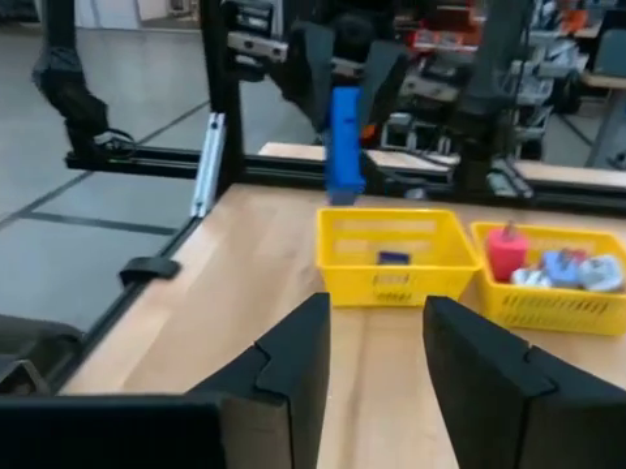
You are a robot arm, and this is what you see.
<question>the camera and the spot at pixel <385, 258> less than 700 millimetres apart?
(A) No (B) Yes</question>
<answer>(B) Yes</answer>
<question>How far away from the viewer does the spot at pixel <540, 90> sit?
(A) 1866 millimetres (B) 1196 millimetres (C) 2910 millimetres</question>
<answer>(A) 1866 millimetres</answer>
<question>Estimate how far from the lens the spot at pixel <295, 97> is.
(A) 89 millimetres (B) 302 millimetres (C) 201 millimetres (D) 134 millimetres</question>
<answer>(B) 302 millimetres</answer>
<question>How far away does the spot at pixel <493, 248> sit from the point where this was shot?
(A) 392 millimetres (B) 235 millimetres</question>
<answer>(A) 392 millimetres</answer>
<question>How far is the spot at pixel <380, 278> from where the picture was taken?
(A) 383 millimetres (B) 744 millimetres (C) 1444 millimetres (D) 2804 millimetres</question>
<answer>(A) 383 millimetres</answer>
